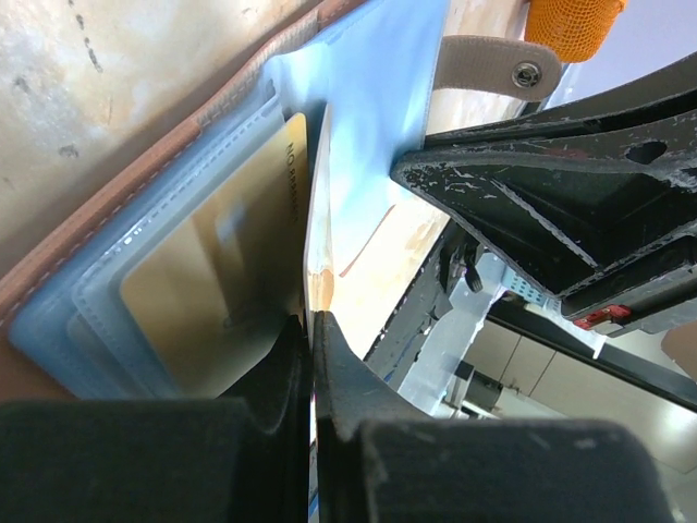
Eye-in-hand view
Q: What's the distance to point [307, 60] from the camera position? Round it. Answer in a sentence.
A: In this image, the depth of point [307, 60] is roughly 4 inches.
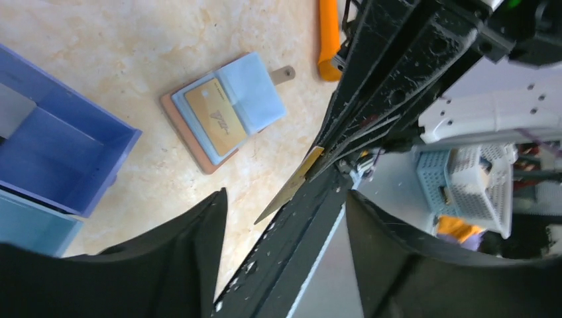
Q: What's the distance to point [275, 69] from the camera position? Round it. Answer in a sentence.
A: In this image, the depth of point [275, 69] is roughly 18 inches.
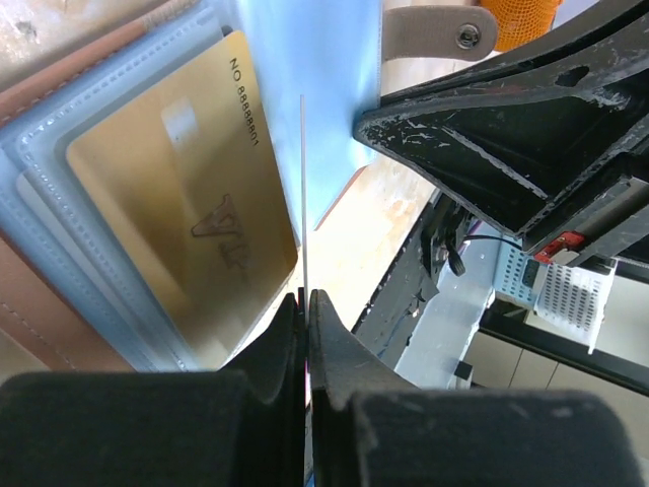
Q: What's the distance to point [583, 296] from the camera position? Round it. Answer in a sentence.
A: In this image, the depth of point [583, 296] is roughly 28 inches.
